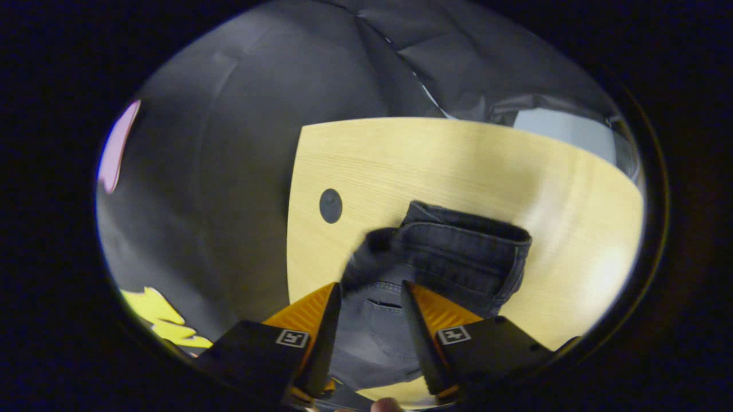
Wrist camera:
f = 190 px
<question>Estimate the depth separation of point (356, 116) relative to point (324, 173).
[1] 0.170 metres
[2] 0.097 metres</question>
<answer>2</answer>
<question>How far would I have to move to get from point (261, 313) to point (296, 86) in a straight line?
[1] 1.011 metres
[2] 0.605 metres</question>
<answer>2</answer>
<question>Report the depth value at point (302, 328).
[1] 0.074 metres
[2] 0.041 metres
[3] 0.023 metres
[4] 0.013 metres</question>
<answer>1</answer>
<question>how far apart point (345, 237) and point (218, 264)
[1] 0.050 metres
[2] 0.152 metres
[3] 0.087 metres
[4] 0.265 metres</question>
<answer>4</answer>
